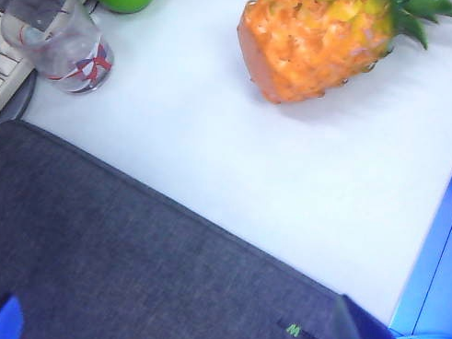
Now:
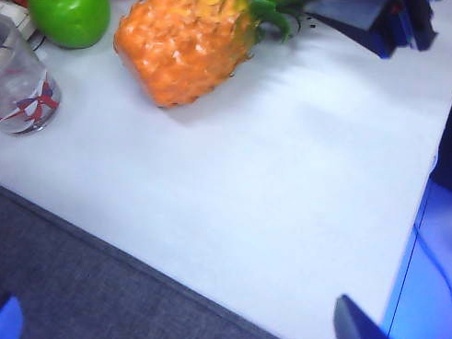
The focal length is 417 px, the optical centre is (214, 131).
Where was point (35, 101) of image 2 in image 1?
[91, 62]
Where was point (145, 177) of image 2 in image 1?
[191, 133]
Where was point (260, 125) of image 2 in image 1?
hidden
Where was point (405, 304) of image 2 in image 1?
[443, 273]
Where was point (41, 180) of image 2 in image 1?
[97, 134]
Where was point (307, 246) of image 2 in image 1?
[343, 200]
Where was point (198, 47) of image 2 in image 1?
moved
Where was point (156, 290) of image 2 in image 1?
[201, 233]
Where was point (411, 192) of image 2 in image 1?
[450, 151]
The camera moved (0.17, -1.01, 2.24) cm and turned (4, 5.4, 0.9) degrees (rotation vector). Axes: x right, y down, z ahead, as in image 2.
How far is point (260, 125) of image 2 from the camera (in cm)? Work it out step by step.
In image 1: hidden, so can't triangulate
Depth ≈ 38.6 cm
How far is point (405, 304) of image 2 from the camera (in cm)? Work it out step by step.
In image 1: (443, 273)
Lens distortion: small
Corrected for the turn = (443, 273) rotated by (-4, -5.4, -0.9) degrees = (402, 296)
Parallax in y = 296 - 304 = -8 px, too small to triangulate
Depth ≈ 96.1 cm
